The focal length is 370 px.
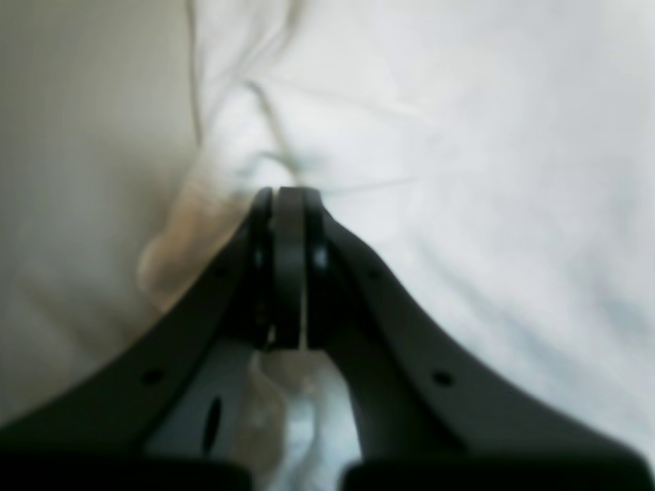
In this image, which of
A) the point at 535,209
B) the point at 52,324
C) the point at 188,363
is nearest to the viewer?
the point at 188,363

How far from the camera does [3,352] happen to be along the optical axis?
9.31 inches

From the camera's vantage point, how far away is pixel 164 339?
0.212 feet

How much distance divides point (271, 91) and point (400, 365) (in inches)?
5.75

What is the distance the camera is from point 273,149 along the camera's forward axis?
0.170 metres

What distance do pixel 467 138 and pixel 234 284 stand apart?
12.5cm

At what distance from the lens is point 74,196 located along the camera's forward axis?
208mm

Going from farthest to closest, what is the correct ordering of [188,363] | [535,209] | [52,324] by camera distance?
[52,324], [535,209], [188,363]

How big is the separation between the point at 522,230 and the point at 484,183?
2.5 centimetres

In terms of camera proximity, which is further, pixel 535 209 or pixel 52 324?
pixel 52 324

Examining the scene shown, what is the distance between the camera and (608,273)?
0.514 feet

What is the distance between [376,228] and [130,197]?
13.6 cm

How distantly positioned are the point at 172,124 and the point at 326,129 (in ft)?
0.275

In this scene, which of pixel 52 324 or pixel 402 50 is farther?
pixel 52 324

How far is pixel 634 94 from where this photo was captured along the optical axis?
0.486 feet

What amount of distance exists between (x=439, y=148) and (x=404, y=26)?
5.3 cm

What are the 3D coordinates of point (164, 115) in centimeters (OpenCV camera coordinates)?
(-8.6, -6.8, 19.0)

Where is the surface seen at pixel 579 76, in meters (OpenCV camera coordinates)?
(0.096, -0.065, 0.151)

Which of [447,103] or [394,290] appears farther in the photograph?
[447,103]

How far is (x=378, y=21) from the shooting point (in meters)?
0.163

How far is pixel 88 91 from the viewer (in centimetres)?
19.8

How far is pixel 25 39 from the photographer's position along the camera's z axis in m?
0.203

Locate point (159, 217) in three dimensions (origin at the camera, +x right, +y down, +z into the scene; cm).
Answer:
(-9.2, -1.5, 19.7)
